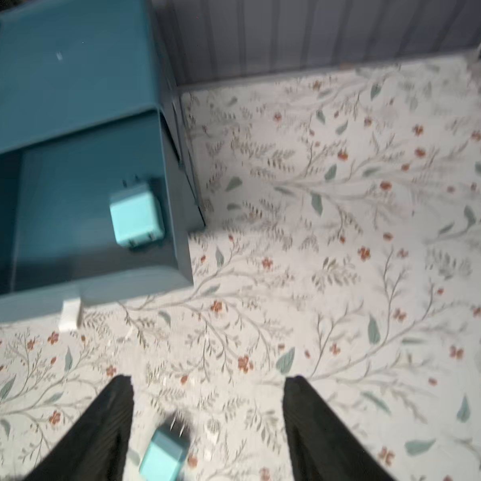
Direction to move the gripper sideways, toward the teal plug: left.
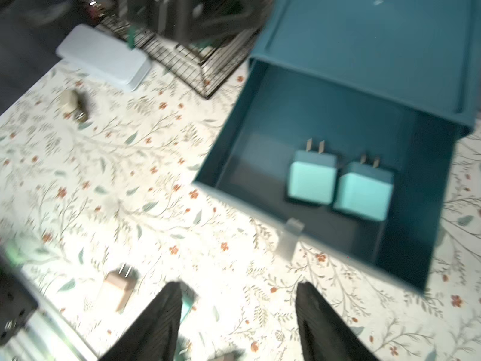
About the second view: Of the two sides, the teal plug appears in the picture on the right.
